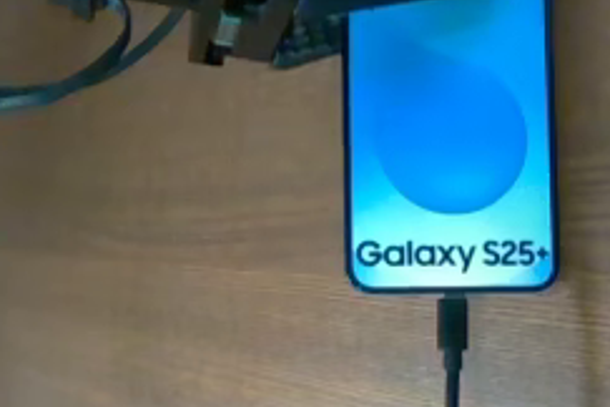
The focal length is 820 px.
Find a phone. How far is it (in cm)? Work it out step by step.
Pixel: (445, 59)
Opposite edges: (344, 77), (549, 74)
Size in pixels = √((549 - 344)² + (77 - 74)²) = 205 px
Actual size ≈ 7.3 cm
Depth = focal length × actual size / size in pixels = 820 × 7.3 / 205 = 29.2 cm
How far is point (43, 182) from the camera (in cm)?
64.7
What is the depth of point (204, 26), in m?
0.259
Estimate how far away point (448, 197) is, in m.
0.286
